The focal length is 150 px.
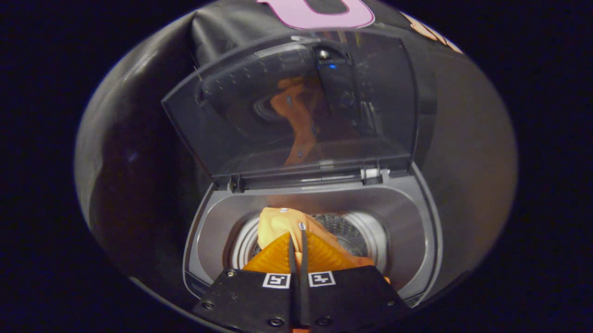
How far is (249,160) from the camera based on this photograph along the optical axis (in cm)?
25.0

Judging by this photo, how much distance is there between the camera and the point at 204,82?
13.8 cm

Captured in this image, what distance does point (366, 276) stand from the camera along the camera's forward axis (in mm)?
57

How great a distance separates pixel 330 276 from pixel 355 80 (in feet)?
0.659

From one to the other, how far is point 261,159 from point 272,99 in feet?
0.381

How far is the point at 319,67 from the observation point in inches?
4.90

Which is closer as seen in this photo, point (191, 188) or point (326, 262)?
point (326, 262)

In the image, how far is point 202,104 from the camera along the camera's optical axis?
0.167m

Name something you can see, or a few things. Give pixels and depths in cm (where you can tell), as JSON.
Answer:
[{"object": "drum", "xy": [366, 231]}, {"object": "raised lid", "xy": [287, 106], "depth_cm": 17.0}, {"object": "orange cloth", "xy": [282, 226]}]

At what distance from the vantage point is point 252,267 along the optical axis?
0.259 ft

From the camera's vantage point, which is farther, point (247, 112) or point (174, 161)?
point (174, 161)

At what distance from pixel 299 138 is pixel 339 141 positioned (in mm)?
56

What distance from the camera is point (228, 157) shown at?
0.250 m

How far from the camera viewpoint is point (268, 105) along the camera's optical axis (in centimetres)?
17.1

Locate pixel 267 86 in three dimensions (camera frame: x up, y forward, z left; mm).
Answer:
(116, 147, 39)

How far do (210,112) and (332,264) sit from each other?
252 millimetres

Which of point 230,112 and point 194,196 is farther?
point 194,196

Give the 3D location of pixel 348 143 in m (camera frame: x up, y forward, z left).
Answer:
(0.047, 0.202, -0.067)
